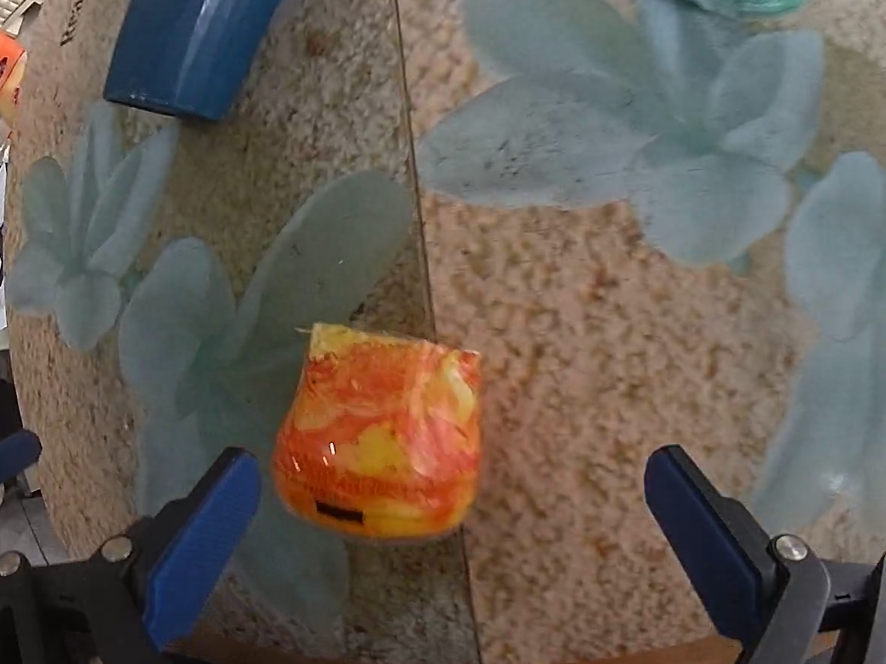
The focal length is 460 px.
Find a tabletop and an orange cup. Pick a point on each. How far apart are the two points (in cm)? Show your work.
Tabletop: pixel (600, 295), depth ≈ 16.7 cm
Orange cup: pixel (377, 445), depth ≈ 11.7 cm
Difference across the image ≈ 8.6 cm
Depth difference = 16.7 - 11.7 = 5.0 cm
Straight-line distance = sqrt(difference across the image^2 + depth difference^2) = sqrt(8.6^2 + 5.0^2) = 9.9 cm
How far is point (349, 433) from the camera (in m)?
0.118
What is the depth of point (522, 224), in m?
0.169
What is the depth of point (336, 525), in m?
0.116
